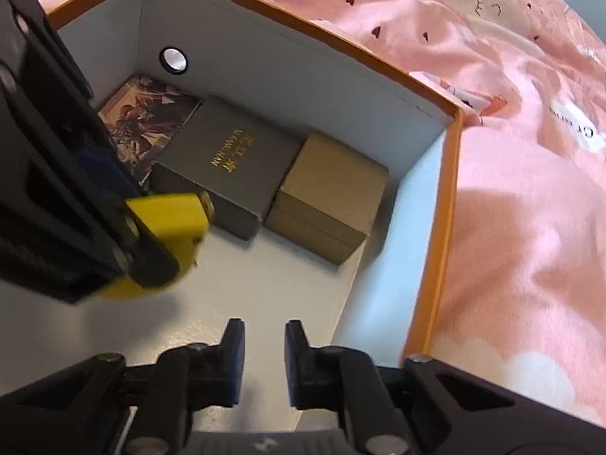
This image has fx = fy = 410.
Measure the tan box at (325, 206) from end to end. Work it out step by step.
True size ≈ 7.1 cm
Edges: (304, 247), (355, 152)
Size in pixels = √((355 − 304)² + (247 − 152)²) = 108 px
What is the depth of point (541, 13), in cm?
57.0
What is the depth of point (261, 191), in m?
0.245
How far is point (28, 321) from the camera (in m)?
0.201
